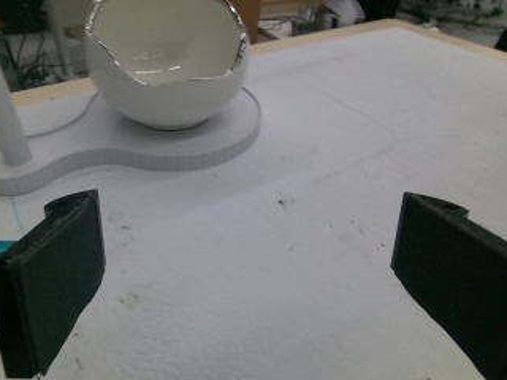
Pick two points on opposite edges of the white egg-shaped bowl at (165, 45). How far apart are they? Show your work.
Actual span ≈ 12.4 cm
Edge pixels: (87, 64), (247, 64)
Span in pixels = 247 − 87 = 160 px
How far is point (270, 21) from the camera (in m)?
2.618
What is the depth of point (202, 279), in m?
0.207
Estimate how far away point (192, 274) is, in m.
0.209
